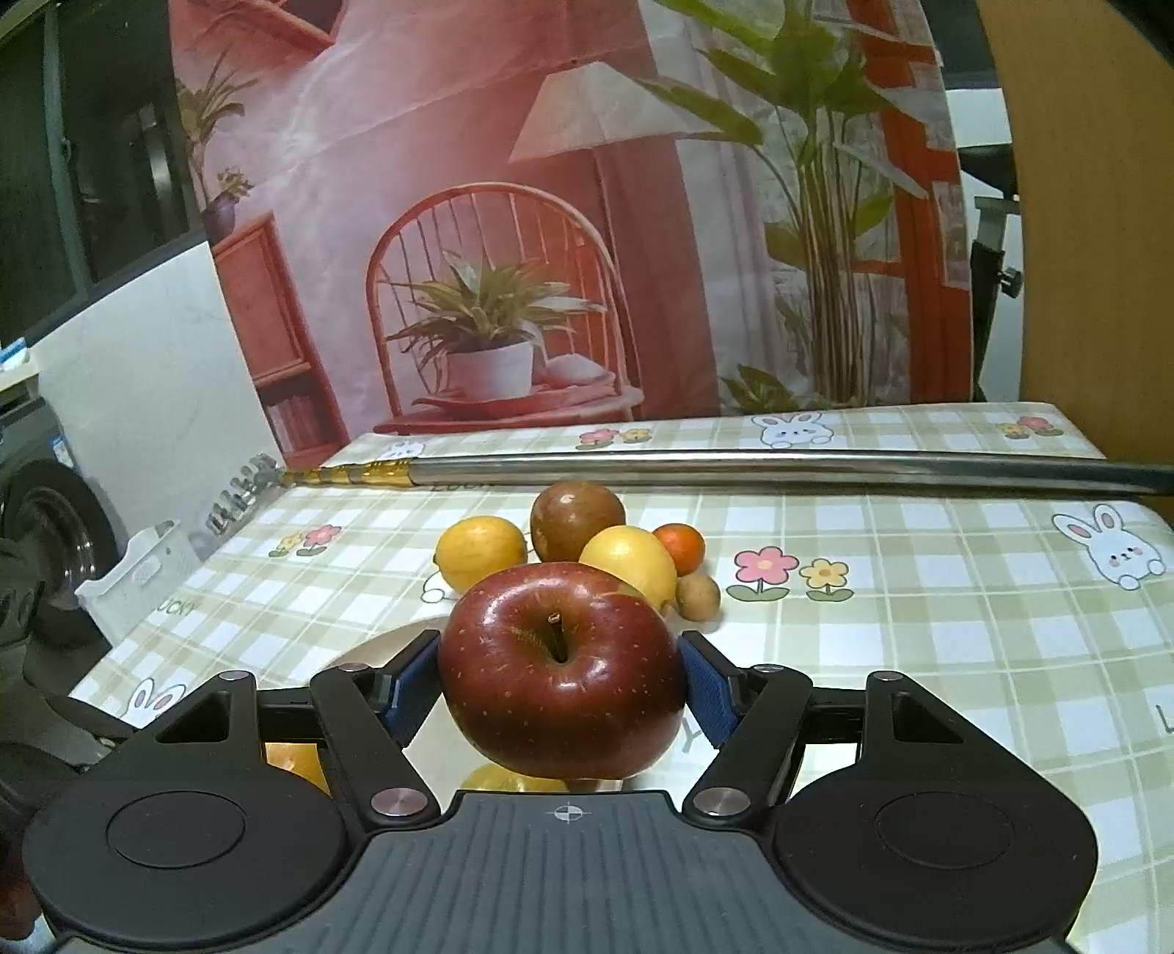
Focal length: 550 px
Q1. Would the red apple at x=560, y=667 go between two walls 3.1 centimetres apart? True or false?
A1. False.

Q2. For my depth test, please say which of the red apple at x=560, y=667 and the lemon at x=475, y=548 is the farther object. Tell me briefly.
A2. Farther: the lemon

